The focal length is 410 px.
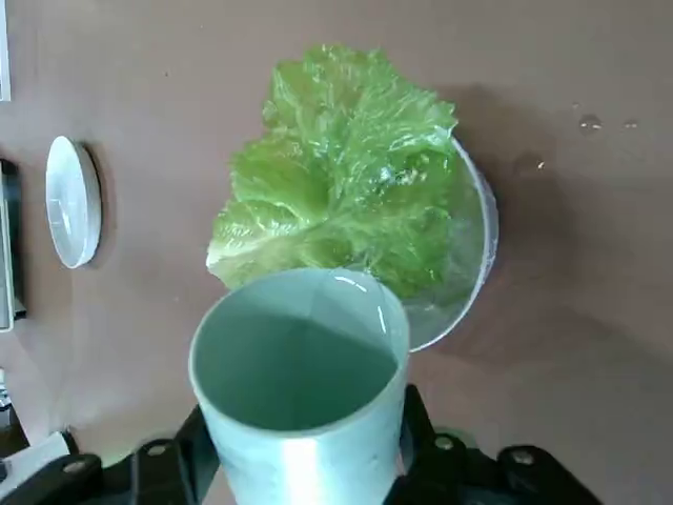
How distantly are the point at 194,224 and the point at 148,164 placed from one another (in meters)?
0.107

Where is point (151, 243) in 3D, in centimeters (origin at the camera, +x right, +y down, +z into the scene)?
(-20.7, -1.2, 45.3)

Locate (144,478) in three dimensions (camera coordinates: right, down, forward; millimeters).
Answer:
(-44, 51, 92)

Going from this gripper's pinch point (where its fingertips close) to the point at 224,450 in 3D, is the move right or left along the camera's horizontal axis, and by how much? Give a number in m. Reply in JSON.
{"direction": "left", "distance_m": 0.022}

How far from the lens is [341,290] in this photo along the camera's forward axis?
0.447ft

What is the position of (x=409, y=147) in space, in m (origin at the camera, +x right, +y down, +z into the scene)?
(0.031, -0.046, 0.175)

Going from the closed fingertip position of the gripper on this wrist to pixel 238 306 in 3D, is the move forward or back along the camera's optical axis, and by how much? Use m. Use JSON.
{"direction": "back", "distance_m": 0.021}

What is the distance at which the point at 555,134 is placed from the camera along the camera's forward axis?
0.602 feet

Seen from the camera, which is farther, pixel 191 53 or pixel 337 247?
pixel 191 53

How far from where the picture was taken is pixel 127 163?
0.474 metres

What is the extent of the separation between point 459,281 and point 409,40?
0.463 ft

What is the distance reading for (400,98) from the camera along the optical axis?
0.540 feet

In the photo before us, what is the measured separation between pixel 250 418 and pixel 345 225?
0.102 meters

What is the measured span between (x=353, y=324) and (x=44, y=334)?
0.886 meters

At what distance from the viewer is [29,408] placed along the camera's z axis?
943 mm

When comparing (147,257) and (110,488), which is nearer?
(110,488)

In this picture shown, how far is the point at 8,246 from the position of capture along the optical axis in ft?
2.723

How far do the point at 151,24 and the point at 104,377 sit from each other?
0.482 m

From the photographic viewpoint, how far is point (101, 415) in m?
0.625

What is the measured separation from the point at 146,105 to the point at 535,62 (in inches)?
15.31

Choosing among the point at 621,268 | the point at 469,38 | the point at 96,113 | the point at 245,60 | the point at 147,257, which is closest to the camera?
the point at 621,268

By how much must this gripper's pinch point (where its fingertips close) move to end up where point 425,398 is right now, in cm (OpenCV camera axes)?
(6.1, 3.1, 8.6)

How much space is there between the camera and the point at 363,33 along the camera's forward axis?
0.245 metres

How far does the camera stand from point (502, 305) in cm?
20.7

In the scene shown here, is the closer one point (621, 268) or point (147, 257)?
point (621, 268)

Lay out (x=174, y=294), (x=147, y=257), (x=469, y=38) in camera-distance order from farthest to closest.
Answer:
(x=147, y=257)
(x=174, y=294)
(x=469, y=38)

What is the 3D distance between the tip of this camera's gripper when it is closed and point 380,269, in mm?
73
